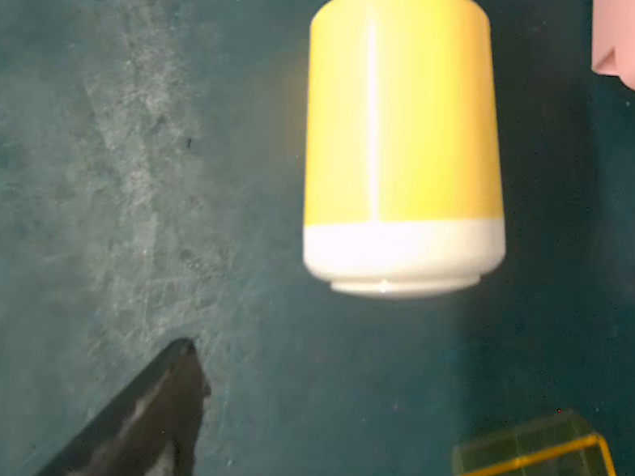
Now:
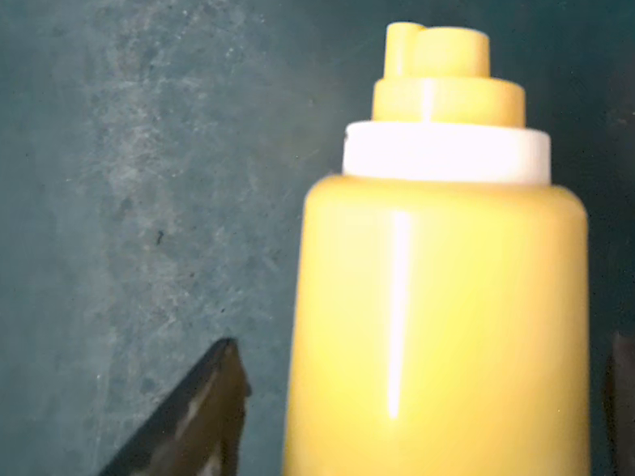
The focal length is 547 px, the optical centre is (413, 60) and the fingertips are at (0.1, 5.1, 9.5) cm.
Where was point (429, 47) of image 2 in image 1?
out of view
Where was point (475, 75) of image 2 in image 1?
out of view
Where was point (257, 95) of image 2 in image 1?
[261, 32]
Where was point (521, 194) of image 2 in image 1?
out of view
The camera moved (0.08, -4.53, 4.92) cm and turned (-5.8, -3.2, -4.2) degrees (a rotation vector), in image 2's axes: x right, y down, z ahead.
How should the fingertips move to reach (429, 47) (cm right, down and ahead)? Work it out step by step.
In image 1: out of view, so can't triangulate
Estimated depth ≈ 9.4 cm
Right of the camera = (x - centre x) * depth / focal length = (429 - 413) * 9.4 / 547 = 0.3 cm
Down from the camera = (y - centre y) * depth / focal length = (47 - 60) * 9.4 / 547 = -0.2 cm
Offset = (right, down, depth) - fingertips = (0.3, -0.2, 9.4) - (0.1, 5.1, 9.5) = (0.2, -5.3, -0.1) cm
Is that point where the fingertips would close? no
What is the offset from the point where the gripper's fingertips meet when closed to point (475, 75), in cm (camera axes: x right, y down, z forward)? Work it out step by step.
In image 1: out of view, so can't triangulate
Estimated depth ≈ 9.4 cm
Right of the camera = (x - centre x) * depth / focal length = (475 - 413) * 9.4 / 547 = 1.1 cm
Down from the camera = (y - centre y) * depth / focal length = (75 - 60) * 9.4 / 547 = 0.3 cm
Offset = (right, down, depth) - fingertips = (1.1, 0.3, 9.4) - (0.1, 5.1, 9.5) = (1.0, -4.8, -0.1) cm
Is that point where the fingertips would close? no
